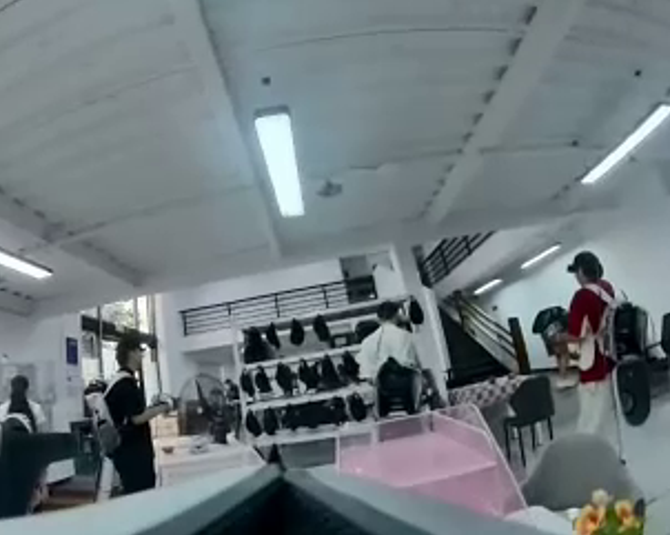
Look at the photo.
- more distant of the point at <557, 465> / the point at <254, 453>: The point at <254, 453>
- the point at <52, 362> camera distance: 3.83 m
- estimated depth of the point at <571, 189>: 4.18 m
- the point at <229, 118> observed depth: 1.83 m
